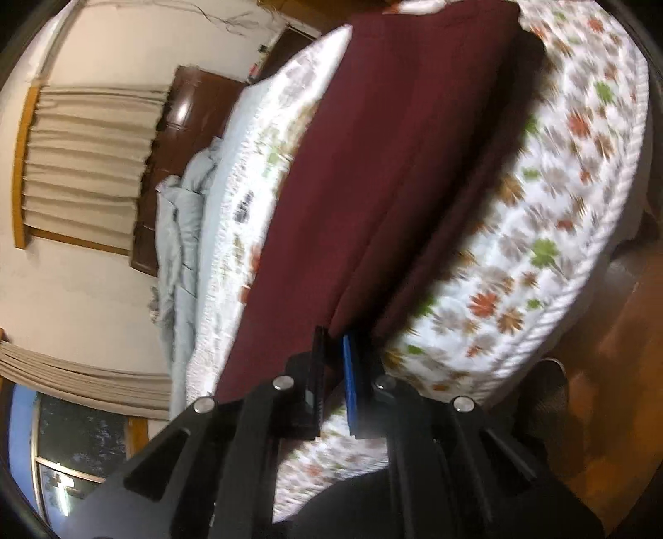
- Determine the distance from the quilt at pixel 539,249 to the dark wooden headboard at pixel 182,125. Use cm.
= 211.7
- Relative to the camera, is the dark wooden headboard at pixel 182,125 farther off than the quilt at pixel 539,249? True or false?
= true
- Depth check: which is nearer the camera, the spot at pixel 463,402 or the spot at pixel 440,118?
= spot at pixel 463,402
